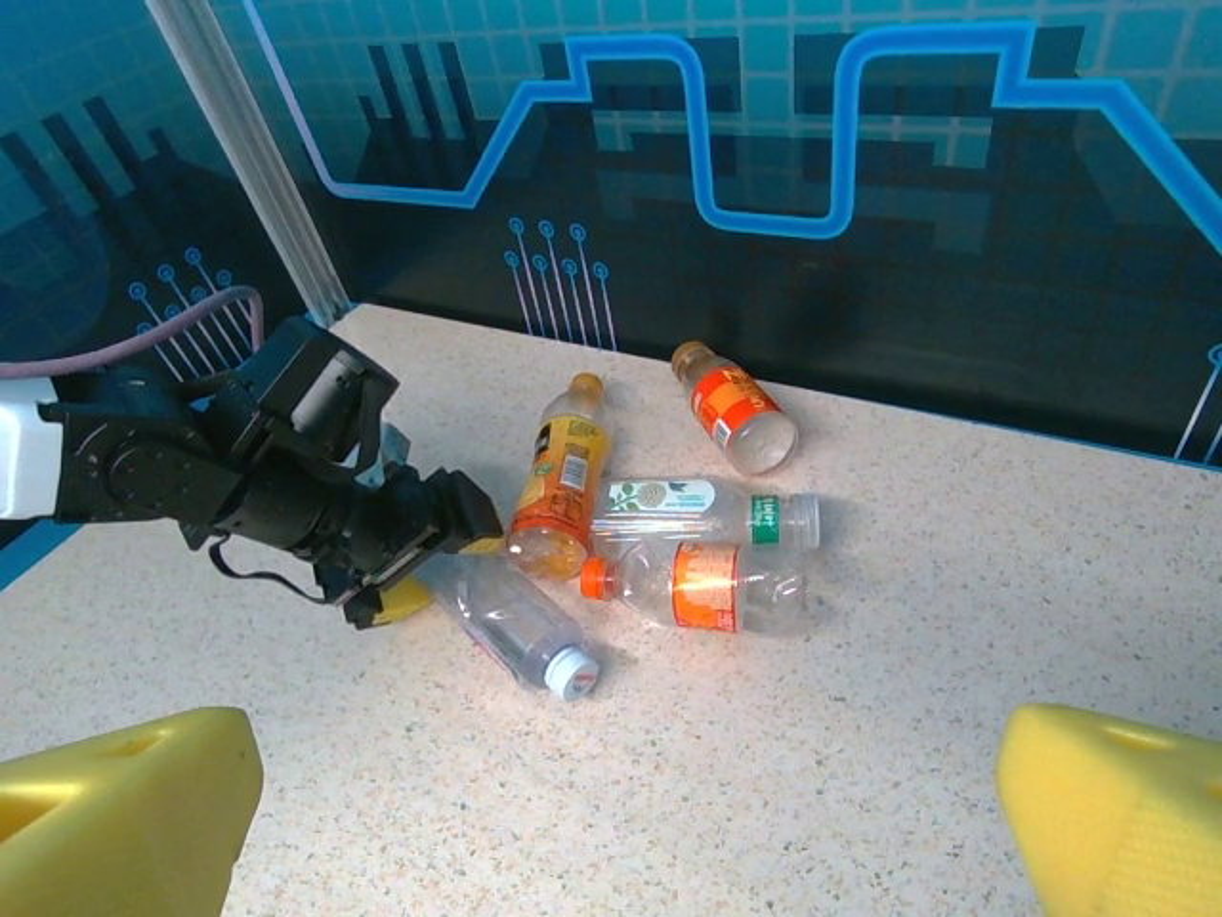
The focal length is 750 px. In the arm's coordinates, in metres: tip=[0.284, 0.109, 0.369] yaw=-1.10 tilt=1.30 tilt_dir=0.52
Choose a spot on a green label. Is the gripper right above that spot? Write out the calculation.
Green label: at (768, 520)
Where the gripper would land: below the image
Gap right in the image ≈ 0.055 m
Gap up in the image ≈ 0.312 m
Image right, in the arm's axes = (cos(yaw), sin(yaw)) = (cos(-1.10), sin(-1.10)) = (0.454, -0.891)
Image up, in the arm's axes = (-sin(yaw), cos(yaw)) = (0.891, 0.454)
Move = gap right · image right + gap up · image up = 0.055 · (0.454, -0.891) + 0.312 · (0.891, 0.454) = (0.303, 0.093) m
New position = tip + move = (0.284, 0.109) + (0.303, 0.093) = (0.587, 0.202) m
Distance to move = √(0.303² + 0.093²) = 0.317 m
Lined up (within 0.02 m)? 0.317 ≥ 0.02, so no
